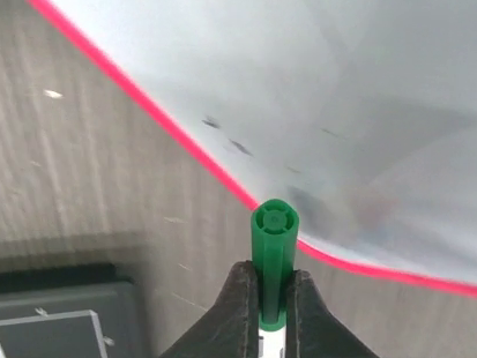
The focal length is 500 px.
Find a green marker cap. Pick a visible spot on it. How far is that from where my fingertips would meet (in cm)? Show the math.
Where the fingertips would meet: at (276, 279), depth ≈ 14.9 cm
Green marker cap: at (273, 217), depth ≈ 12.5 cm
Forward = object depth - fingertip depth = 12.5 - 14.9 = -2.4 cm
Right of the fingertips ≈ 0.0 cm
Down from the fingertips ≈ -1.8 cm
Total distance = √(forward² + right² + down²) = √((-2.4)² + 0.0² + (-1.8)²) = 3.0 cm
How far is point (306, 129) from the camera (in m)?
0.110
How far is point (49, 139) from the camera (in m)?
0.162
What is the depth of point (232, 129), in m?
0.126
